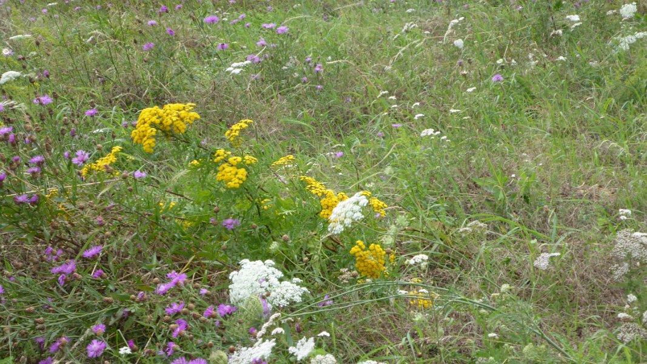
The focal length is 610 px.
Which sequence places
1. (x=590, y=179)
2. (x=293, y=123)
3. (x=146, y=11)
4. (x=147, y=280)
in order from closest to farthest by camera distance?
(x=147, y=280)
(x=590, y=179)
(x=293, y=123)
(x=146, y=11)

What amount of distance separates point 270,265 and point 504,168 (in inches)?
62.6

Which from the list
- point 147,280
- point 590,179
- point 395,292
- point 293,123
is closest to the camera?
point 395,292

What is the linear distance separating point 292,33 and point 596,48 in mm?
2455

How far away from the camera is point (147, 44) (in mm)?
4570

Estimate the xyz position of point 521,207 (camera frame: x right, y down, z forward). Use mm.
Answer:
(964, 125, 2945)

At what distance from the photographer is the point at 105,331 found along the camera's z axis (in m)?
2.25

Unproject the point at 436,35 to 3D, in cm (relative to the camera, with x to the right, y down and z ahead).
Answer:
(91, -118, 487)

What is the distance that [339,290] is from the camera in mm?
2191

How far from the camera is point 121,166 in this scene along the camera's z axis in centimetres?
369

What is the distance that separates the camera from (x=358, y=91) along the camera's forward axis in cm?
439

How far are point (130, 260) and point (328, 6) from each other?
171 inches

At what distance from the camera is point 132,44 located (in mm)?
4941

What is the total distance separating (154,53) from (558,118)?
117 inches

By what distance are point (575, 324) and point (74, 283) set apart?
1792 mm

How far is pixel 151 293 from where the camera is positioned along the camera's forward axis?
2.24 metres

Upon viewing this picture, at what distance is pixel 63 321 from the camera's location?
2.11m

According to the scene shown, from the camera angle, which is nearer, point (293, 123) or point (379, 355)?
point (379, 355)

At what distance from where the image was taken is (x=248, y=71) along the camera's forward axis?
466 centimetres

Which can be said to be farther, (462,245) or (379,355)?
(462,245)

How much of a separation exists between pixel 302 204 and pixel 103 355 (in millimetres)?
979

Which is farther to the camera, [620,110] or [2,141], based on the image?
[620,110]

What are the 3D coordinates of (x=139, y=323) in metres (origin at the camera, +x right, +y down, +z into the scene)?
(-0.68, 0.52, 2.23)
